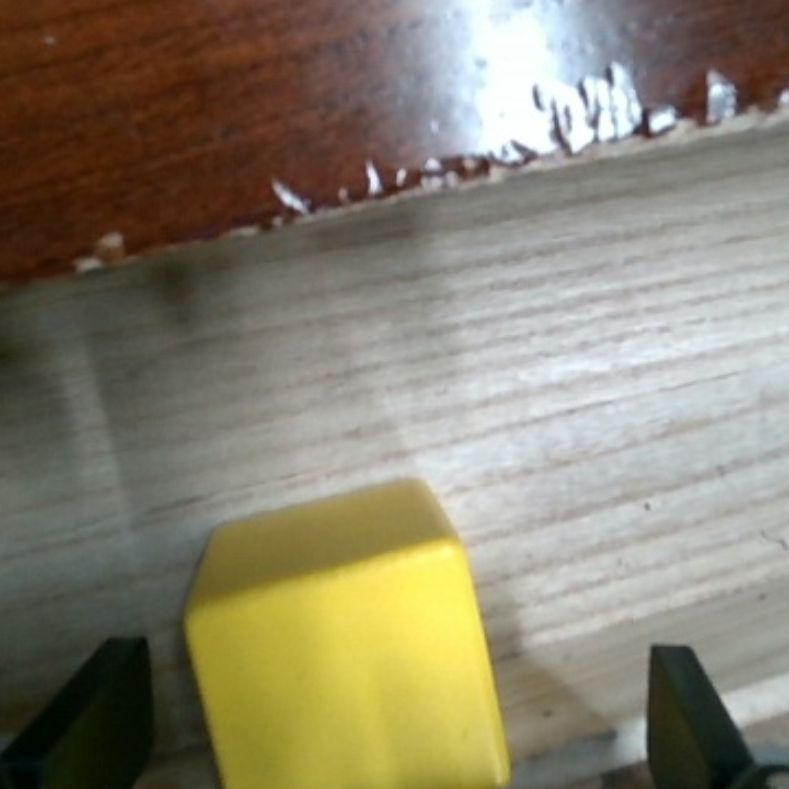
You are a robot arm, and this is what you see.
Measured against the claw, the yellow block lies left.
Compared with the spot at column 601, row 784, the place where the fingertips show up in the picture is higher.
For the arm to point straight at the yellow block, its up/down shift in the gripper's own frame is 0.014 metres up.
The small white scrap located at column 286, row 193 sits 0.103 metres from the camera.
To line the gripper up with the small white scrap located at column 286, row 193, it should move 0.011 metres left and 0.086 metres up.
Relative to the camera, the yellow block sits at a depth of 0.148 metres.
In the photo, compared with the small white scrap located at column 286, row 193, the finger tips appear lower.
